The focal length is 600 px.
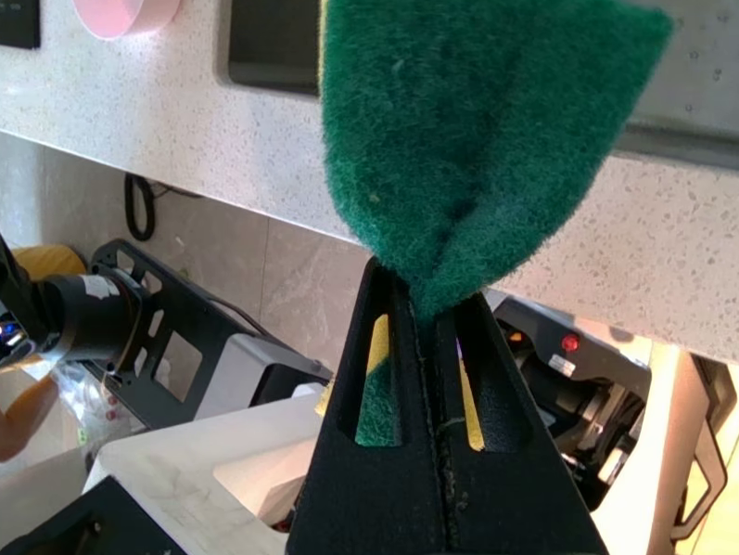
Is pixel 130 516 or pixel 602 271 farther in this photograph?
pixel 602 271

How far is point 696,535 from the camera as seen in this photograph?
1.167 m

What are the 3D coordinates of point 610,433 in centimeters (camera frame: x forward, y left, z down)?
(111.3, -44.7, 29.1)

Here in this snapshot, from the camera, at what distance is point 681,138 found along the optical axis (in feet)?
1.614

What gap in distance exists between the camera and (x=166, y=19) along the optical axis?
0.527m

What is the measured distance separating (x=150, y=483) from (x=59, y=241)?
93.26 inches

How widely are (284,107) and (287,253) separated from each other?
1.233m

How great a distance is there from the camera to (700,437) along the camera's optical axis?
94.6cm

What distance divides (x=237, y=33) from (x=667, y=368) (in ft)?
2.586

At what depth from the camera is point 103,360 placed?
0.624m

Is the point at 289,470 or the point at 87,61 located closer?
the point at 289,470

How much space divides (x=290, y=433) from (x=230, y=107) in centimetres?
27.7

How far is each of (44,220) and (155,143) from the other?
2.163 meters

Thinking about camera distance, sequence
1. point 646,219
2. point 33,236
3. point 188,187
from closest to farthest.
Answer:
point 646,219, point 188,187, point 33,236

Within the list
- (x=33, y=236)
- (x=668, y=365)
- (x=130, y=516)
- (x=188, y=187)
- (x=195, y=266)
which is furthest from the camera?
(x=33, y=236)

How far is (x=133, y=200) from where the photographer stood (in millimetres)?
2055

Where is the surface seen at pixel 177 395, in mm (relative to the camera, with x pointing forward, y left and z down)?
(601, 194, 119)

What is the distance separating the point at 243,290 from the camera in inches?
71.56

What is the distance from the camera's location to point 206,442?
363 millimetres

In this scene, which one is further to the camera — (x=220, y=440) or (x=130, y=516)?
(x=220, y=440)

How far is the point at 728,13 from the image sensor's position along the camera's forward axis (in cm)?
46.8

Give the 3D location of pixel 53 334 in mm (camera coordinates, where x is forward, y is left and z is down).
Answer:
(552, 294, 53)

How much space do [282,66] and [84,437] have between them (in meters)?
2.074
